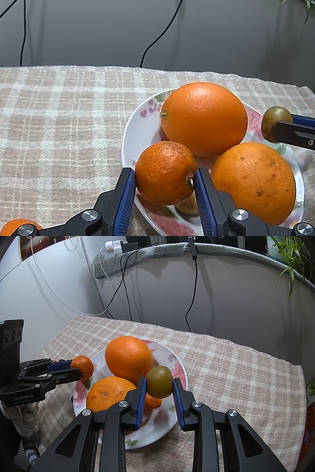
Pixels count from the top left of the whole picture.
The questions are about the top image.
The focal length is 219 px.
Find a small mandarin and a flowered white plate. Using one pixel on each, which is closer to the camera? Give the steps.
Small mandarin: at (166, 171), depth: about 11.1 cm
Flowered white plate: at (134, 126), depth: about 17.5 cm
Comparison: 11.1 < 17.5
Closer to the camera: small mandarin
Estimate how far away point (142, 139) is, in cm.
17.7
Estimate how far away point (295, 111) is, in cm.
34.0
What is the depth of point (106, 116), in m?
0.21
